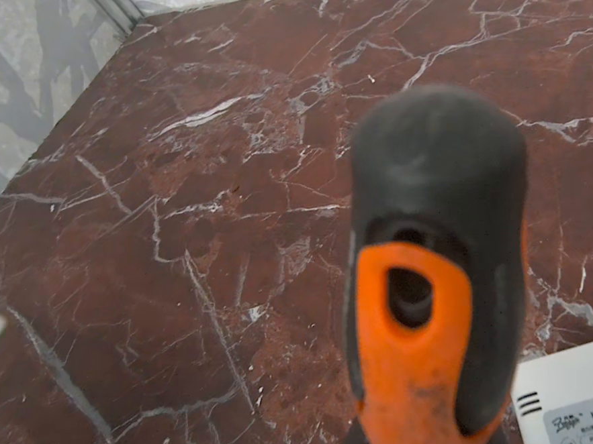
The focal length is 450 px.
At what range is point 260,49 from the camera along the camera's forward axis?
494 millimetres

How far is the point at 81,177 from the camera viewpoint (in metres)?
0.51

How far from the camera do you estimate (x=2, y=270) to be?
19.07 inches

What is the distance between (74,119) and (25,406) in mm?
317

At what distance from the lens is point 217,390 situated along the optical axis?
30.1cm

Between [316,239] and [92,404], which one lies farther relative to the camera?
[92,404]

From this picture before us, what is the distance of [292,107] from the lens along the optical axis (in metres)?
0.41

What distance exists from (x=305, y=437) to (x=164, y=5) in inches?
24.64

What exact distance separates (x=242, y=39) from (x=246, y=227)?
0.832ft

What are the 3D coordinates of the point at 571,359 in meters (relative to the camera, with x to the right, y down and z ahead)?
(0.124, 0.060, 0.188)

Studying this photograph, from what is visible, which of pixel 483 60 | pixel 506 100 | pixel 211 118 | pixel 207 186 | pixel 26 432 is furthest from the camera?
pixel 211 118

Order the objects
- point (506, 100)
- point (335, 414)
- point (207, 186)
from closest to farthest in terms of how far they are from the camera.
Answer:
point (335, 414), point (506, 100), point (207, 186)

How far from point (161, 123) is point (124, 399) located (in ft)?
0.85

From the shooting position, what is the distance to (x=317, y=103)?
401mm

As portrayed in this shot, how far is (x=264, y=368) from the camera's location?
0.959 ft

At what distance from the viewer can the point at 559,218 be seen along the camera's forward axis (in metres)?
0.24

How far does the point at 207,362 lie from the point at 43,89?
505 mm

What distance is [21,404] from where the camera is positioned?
38.0 centimetres

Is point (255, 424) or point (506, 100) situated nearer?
point (255, 424)

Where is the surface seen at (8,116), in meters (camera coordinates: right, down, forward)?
(-0.329, -0.125, 0.650)

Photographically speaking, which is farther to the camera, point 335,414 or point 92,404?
point 92,404

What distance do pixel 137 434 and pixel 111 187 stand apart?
0.763 feet

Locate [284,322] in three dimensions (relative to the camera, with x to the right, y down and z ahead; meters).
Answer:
(-0.003, 0.057, 0.301)
